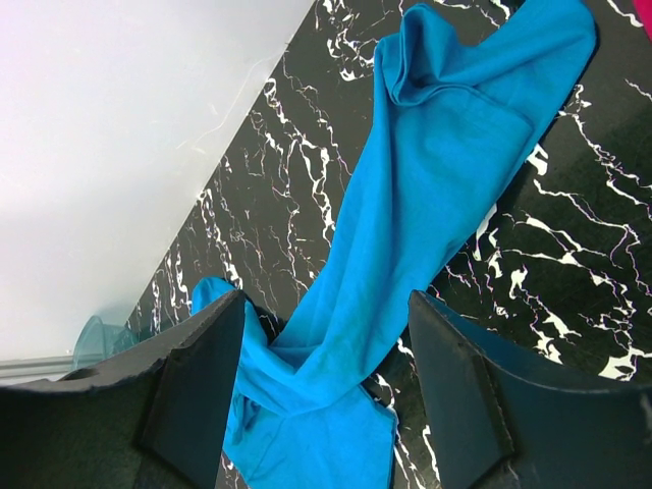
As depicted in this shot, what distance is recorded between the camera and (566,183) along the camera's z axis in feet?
0.846

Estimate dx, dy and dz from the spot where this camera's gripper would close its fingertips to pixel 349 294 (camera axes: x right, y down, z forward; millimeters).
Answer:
(18, 18, 175)

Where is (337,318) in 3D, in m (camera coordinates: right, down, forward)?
(0.006, 0.057, 0.329)

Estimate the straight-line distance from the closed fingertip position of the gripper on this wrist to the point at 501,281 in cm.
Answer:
18.2

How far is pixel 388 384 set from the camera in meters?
0.344

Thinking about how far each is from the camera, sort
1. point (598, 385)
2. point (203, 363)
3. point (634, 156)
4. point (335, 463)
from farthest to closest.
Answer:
point (335, 463) > point (634, 156) > point (203, 363) > point (598, 385)

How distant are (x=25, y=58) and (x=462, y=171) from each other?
0.458m

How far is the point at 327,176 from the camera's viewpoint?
433 millimetres

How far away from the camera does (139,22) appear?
16.97 inches

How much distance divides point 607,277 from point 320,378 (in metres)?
0.222

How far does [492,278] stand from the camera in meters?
0.288

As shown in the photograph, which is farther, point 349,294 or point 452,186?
point 349,294

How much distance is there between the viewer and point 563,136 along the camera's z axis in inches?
10.31

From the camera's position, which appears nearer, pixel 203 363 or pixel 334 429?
pixel 203 363

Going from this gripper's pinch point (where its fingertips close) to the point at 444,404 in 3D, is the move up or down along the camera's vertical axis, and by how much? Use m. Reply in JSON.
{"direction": "down", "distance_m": 0.022}

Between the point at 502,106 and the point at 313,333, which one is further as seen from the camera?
the point at 313,333

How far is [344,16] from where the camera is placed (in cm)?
44.0

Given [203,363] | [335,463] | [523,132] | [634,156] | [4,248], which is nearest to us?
[203,363]

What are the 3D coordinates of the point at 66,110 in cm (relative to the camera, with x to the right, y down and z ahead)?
(-31.5, -16.6, 47.2)

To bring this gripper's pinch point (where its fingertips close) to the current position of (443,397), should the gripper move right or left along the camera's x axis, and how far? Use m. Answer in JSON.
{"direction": "right", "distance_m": 0.032}

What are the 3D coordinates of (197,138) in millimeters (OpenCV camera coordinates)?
(-192, -161, 576)

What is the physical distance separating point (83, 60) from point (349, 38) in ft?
0.974

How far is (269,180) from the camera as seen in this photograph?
51.4 cm

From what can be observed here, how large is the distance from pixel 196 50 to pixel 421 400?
460mm

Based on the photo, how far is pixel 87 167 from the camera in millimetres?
542

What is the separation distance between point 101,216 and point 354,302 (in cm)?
48.5

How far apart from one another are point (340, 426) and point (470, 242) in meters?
0.210
